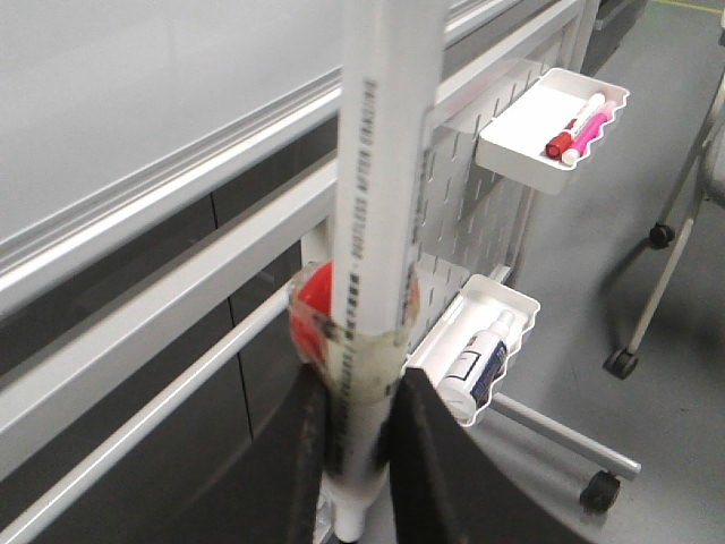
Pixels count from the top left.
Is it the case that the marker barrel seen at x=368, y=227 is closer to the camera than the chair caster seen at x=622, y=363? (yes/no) yes
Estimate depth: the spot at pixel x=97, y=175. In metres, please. 0.176 meters
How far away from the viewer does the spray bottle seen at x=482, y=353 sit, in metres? 0.538 meters
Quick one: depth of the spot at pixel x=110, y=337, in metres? 0.201 meters
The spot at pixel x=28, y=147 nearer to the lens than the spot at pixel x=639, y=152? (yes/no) yes
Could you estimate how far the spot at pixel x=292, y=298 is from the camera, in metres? 0.116 meters
